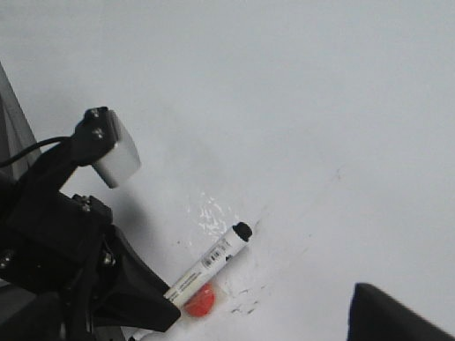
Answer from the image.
- Which way must you shift to be aligned with the black rounded cap at <242, 229>: left or right?
= right
- In this picture, how far from the camera is the black rounded cap at <242, 229> (cm)?
= 32.9
